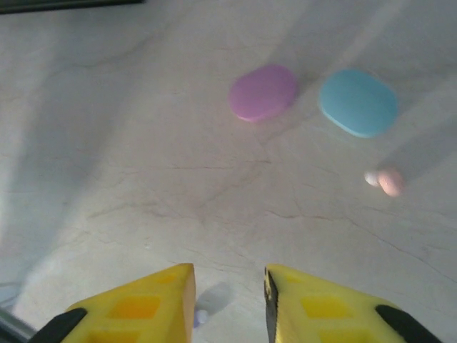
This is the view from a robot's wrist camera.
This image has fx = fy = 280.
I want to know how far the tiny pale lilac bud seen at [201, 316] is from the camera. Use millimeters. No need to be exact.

275 mm

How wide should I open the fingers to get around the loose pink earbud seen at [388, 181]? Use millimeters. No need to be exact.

18 mm

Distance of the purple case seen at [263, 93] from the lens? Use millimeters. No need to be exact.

239 mm

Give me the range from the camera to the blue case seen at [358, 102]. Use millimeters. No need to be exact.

211 mm

